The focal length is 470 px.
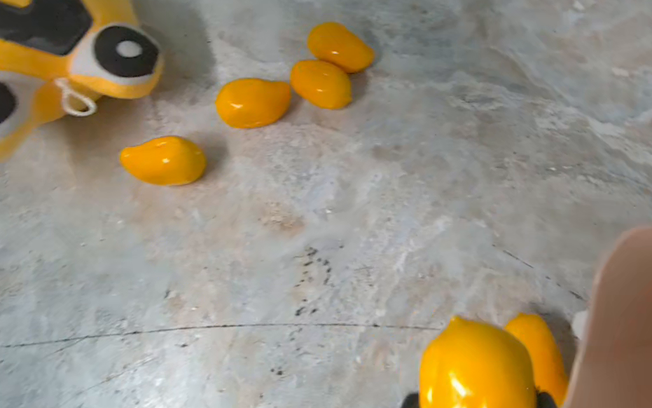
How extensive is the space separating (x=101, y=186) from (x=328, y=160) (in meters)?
0.124

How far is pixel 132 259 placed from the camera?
0.289 m

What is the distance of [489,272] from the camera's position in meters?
0.230

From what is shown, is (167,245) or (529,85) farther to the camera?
(167,245)

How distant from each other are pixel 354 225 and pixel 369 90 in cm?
8.0

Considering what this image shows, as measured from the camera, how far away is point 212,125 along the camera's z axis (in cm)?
30.6

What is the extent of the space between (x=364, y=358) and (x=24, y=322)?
0.168m

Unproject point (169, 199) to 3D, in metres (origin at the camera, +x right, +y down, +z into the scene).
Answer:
(-0.078, -0.004, 0.296)

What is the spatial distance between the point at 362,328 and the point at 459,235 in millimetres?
63

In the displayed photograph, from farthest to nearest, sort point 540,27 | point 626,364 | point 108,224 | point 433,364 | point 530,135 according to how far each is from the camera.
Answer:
point 108,224
point 540,27
point 530,135
point 626,364
point 433,364

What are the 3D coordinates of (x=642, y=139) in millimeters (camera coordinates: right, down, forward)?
(175, -32, 227)

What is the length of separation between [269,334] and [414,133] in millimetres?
121

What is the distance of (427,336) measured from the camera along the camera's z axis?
0.754ft

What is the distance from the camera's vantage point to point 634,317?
0.529ft

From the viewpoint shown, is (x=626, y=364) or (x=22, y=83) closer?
(x=626, y=364)

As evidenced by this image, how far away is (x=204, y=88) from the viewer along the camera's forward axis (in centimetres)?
31.8

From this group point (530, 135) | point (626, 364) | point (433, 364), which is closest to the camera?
point (433, 364)

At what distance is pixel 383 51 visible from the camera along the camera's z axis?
29.3 centimetres

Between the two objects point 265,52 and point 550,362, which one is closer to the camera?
point 550,362

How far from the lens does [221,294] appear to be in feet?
0.878

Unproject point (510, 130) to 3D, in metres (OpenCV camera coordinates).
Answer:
(0.104, -0.039, 0.252)

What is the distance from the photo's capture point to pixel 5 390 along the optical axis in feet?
0.926

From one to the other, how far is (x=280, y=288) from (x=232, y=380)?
0.137ft
